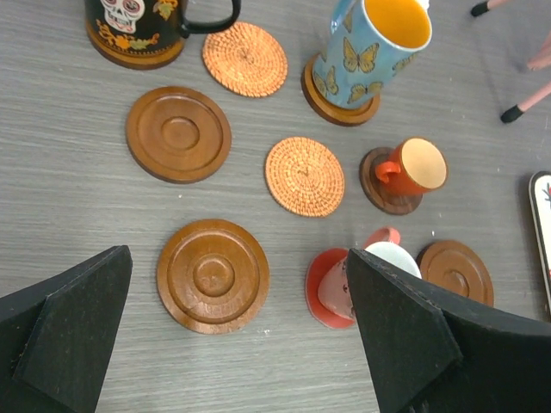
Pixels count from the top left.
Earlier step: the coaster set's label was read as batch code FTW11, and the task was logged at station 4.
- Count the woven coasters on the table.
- There are two woven coasters.
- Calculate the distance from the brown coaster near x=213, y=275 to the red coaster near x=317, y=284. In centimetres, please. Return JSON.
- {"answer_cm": 11.2}
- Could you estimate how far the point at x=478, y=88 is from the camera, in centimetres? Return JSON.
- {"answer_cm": 60.5}
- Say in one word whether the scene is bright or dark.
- Bright
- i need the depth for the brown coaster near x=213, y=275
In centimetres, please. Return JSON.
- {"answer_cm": 35.2}
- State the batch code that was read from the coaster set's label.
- The batch code was FTW11.
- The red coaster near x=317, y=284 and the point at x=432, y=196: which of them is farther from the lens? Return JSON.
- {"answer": "point at x=432, y=196"}
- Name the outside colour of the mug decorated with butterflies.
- Light blue
